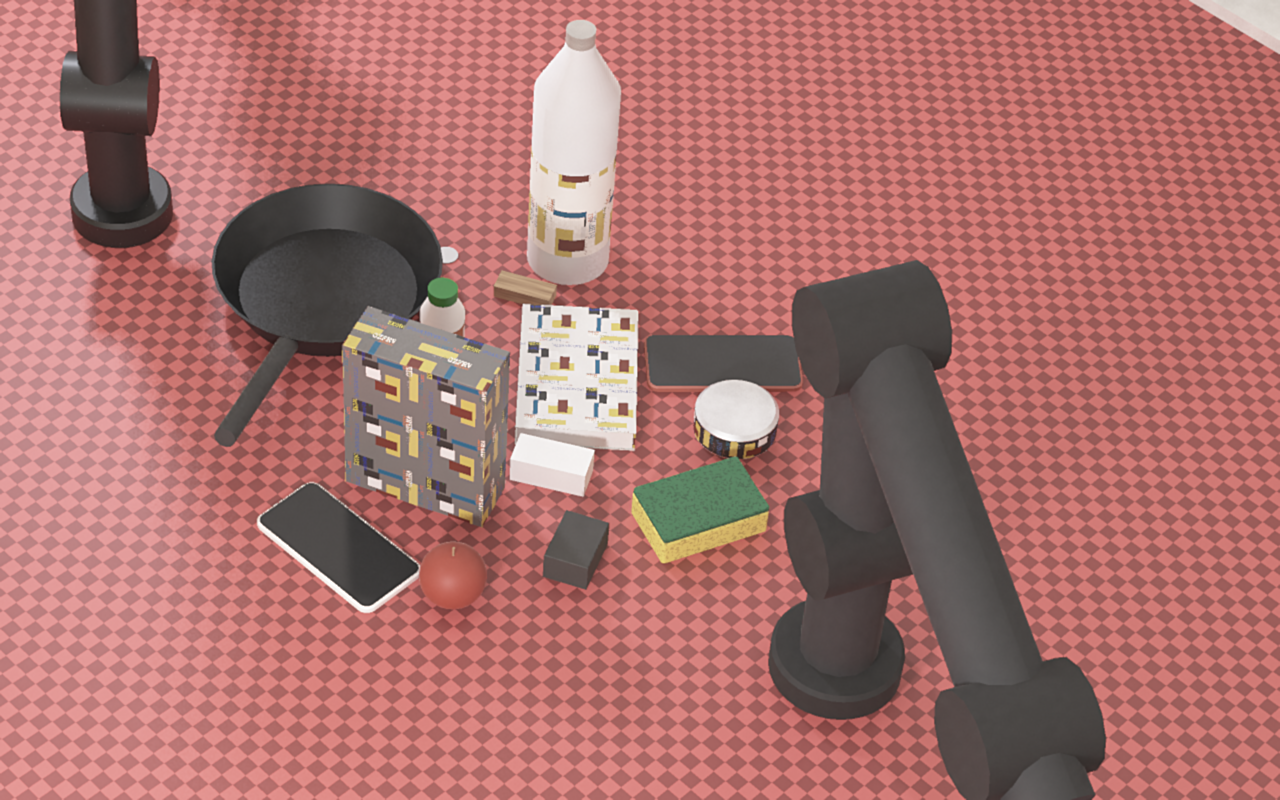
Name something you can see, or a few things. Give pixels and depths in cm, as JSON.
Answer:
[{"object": "box", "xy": [575, 549], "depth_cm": 264.2}, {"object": "book", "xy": [578, 376], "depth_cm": 281.1}]

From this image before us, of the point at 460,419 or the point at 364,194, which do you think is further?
the point at 364,194

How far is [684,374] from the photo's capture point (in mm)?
2846

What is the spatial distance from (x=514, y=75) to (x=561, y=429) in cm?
58.0

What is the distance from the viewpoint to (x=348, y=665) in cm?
257.1

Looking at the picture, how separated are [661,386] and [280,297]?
41.4 centimetres

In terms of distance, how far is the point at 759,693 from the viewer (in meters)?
2.578

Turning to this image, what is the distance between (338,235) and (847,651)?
78.8 centimetres

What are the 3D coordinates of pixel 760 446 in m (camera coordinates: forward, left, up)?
(2.771, -0.121, -0.047)

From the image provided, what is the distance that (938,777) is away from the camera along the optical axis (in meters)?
2.524

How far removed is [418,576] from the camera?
264.5 centimetres

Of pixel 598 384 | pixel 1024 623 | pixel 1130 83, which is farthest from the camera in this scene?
pixel 1130 83

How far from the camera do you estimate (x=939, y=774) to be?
252.6cm

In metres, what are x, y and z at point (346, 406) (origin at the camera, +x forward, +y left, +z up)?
(2.647, 0.281, -0.006)

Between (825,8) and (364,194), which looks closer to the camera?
(364,194)

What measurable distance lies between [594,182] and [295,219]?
344 millimetres

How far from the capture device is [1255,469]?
9.234 ft

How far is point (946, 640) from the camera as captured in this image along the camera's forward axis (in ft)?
7.308
